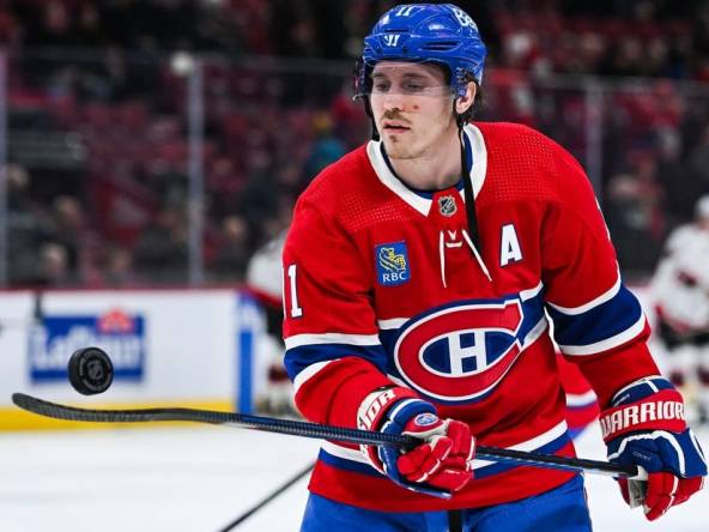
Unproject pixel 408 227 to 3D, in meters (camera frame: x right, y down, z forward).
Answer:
(0.08, -0.06, 4.08)

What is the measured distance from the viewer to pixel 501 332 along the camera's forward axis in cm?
414

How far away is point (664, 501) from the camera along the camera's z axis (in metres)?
4.16

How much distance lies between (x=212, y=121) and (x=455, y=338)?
37.1ft

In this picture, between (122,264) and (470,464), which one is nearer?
(470,464)

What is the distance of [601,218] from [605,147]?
12.7m

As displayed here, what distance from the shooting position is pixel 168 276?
15.2m

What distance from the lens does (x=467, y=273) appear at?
4091 mm

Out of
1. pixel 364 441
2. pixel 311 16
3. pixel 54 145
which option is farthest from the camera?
pixel 311 16

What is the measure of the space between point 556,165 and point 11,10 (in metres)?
13.3

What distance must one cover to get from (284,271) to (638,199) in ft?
42.8

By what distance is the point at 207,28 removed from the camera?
18397mm

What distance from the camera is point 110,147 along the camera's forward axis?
1493 centimetres

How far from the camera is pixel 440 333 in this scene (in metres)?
4.11

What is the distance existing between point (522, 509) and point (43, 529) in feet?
17.3

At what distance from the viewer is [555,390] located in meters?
4.39

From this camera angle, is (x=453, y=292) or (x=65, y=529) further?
(x=65, y=529)

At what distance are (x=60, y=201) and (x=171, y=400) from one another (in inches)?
50.1

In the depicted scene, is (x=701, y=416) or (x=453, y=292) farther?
(x=701, y=416)

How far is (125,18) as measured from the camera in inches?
690

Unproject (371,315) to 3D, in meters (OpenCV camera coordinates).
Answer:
(0.02, 0.07, 4.07)

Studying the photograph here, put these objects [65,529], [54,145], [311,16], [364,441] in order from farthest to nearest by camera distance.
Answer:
[311,16] > [54,145] > [65,529] > [364,441]

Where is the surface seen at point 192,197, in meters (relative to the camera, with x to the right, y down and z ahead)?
(-0.86, -0.36, 15.14)
